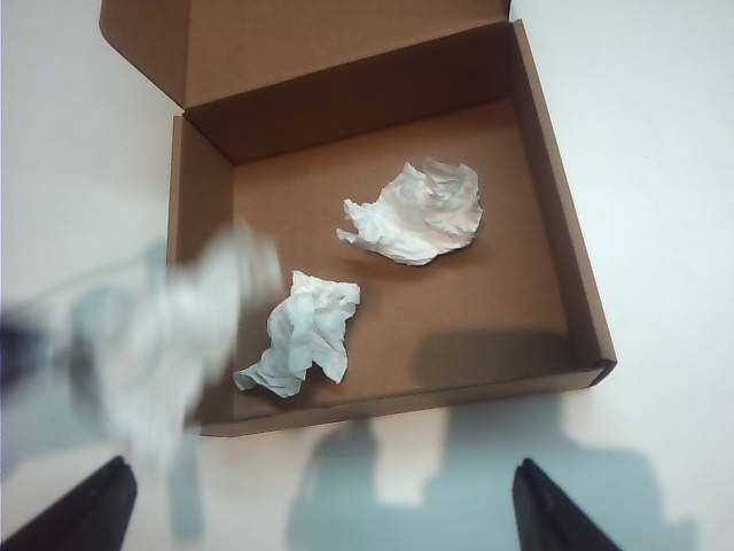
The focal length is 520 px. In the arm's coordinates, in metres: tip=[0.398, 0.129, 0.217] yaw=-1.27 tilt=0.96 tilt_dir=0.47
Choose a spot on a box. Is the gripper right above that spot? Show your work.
Box: at (310, 100)
Spot straight below the gripper: (442, 487)
Gap right in the picture ≈ -0.066 m
Gap up in the picture ≈ 0.209 m
Picture right, in the arm's axes = (cos(yaw), sin(yaw)) = (cos(-1.27), sin(-1.27)) = (0.296, -0.955)
Picture up, in the arm's axes = (-sin(yaw), cos(yaw)) = (0.955, 0.296)
Move = gap right · picture right + gap up · picture up = -0.066 · (0.296, -0.955) + 0.209 · (0.955, 0.296) = (0.180, 0.125) m
Target = tip + move = (0.398, 0.129) + (0.180, 0.125) = (0.578, 0.254) m
Length of the move = √(0.180² + 0.125²) = 0.219 m
Lined up (within 0.02 m)? 0.219 ≥ 0.02, so no
